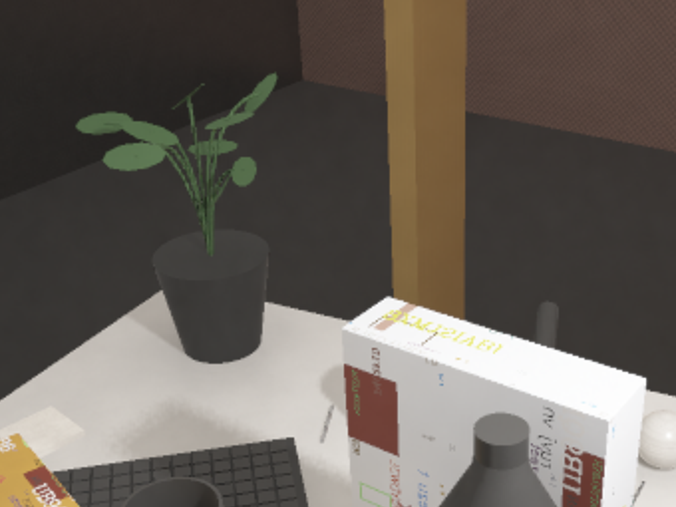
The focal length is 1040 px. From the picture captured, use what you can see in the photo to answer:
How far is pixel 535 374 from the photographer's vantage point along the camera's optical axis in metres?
0.64

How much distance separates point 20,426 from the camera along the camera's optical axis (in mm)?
1105

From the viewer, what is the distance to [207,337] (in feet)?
3.90

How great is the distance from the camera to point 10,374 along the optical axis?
2760 millimetres

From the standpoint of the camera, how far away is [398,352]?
2.235ft

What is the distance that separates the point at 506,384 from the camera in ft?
2.08

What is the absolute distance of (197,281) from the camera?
1142 millimetres

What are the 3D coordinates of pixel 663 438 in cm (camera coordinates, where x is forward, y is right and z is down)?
(95.6, 30.9, 17.5)

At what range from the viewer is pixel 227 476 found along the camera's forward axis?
39.03 inches
